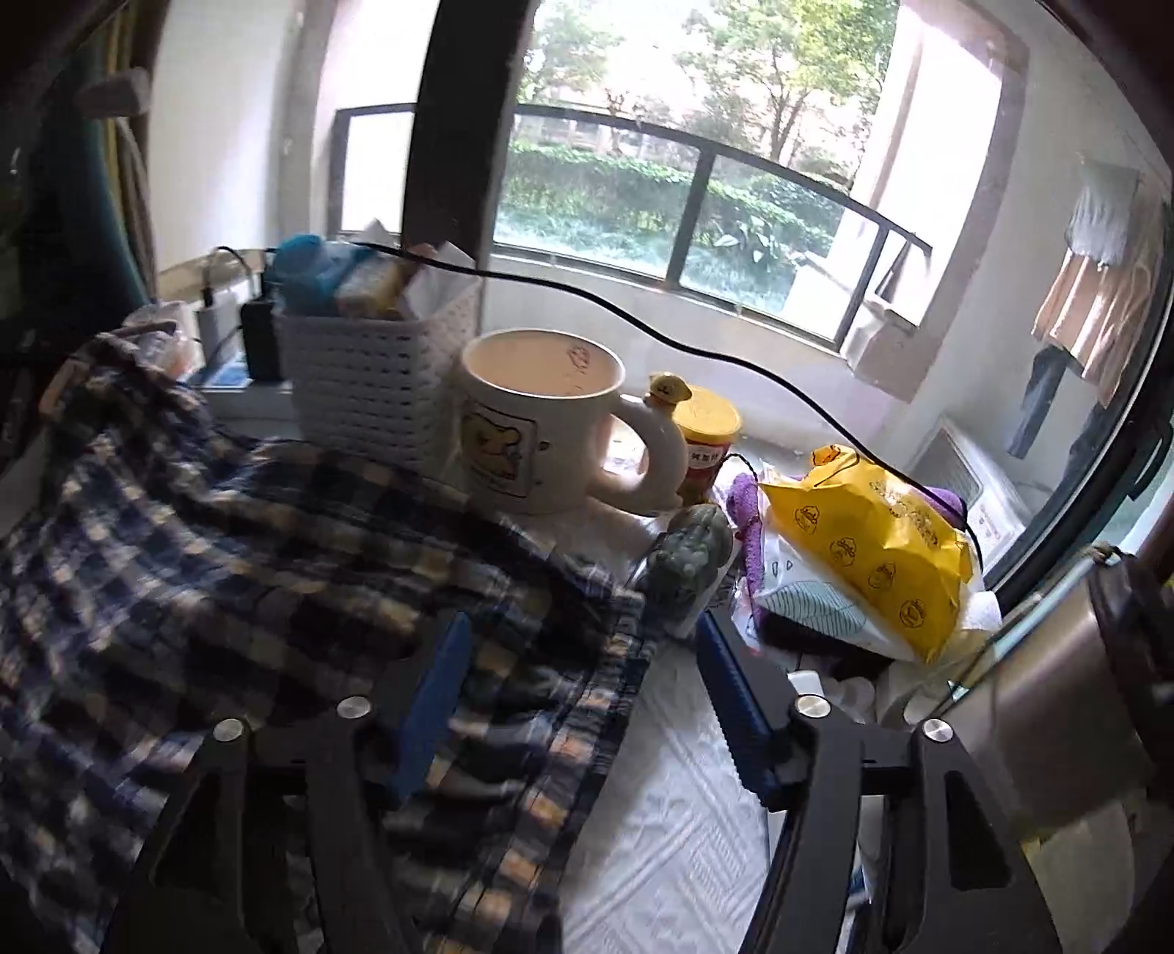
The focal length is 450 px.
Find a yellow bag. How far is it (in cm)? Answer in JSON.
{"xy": [866, 544], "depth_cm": 20.1}
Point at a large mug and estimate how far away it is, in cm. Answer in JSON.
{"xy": [536, 426], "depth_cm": 22.9}
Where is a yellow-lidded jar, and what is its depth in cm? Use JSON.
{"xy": [705, 441], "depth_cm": 25.4}
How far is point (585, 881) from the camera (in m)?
0.12
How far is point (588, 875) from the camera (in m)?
0.13
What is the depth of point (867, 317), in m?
1.42
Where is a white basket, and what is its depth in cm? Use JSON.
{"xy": [375, 382], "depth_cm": 20.7}
